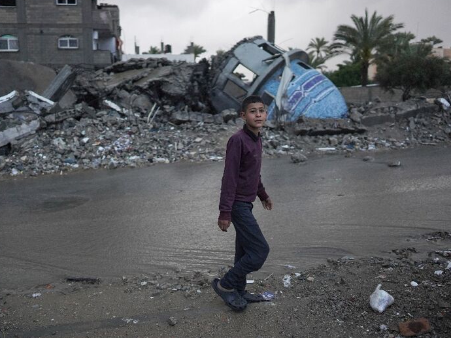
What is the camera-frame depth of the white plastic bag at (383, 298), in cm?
278.7
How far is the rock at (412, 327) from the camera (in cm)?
250.4
